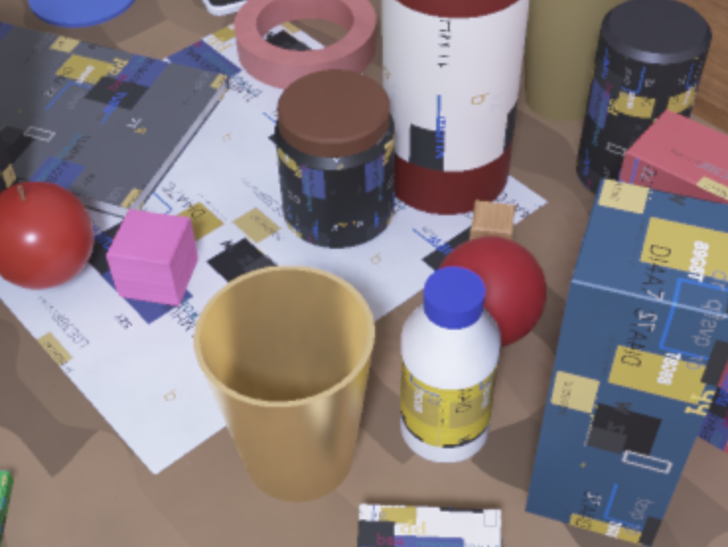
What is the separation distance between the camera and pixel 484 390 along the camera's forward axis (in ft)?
1.808

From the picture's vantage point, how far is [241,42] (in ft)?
2.678

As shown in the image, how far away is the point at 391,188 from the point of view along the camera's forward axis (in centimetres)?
69.0

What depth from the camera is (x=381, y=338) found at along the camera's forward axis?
65.2 cm

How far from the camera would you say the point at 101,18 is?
87.6 centimetres

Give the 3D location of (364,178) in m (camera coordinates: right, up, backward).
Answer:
(0.000, 0.058, -0.655)

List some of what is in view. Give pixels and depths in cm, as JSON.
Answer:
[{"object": "book", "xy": [89, 111], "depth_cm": 78.4}, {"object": "jar", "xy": [336, 158], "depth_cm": 64.3}]

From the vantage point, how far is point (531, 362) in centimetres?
63.7

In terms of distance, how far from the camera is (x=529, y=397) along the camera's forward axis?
24.41 inches

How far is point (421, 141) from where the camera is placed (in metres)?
0.679
